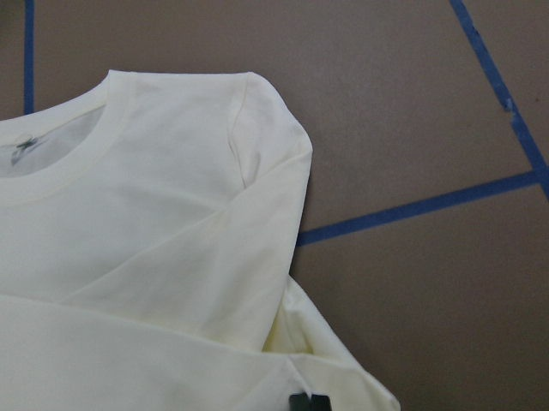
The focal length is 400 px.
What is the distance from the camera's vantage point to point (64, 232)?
0.31 meters

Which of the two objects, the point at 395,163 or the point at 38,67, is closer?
the point at 395,163

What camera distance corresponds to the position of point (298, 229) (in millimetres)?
280

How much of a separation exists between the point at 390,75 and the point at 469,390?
0.24 meters

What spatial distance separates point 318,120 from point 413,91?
0.258 feet

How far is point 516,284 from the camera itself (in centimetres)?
26.1

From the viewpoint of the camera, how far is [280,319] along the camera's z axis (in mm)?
257

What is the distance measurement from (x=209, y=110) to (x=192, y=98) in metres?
0.02

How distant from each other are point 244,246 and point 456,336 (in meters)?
0.15

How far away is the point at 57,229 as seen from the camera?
12.14 inches

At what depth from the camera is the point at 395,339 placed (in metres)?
0.26

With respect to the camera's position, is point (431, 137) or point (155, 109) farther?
point (155, 109)

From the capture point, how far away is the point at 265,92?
0.32m

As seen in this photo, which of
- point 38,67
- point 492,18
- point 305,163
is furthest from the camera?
point 38,67

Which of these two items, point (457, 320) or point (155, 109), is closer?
point (457, 320)

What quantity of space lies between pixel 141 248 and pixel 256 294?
0.311 ft

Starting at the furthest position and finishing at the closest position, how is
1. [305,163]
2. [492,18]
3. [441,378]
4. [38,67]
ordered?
[38,67], [492,18], [305,163], [441,378]

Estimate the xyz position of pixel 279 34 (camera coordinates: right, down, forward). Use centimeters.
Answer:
(0.3, -15.4, 35.9)

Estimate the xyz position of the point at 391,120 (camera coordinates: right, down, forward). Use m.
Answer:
(0.092, -0.066, 0.314)

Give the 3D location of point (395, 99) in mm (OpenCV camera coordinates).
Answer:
(97, -84, 319)

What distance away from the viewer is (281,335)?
253mm

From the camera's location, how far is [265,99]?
318 mm

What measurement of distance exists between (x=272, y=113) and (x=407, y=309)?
175 mm
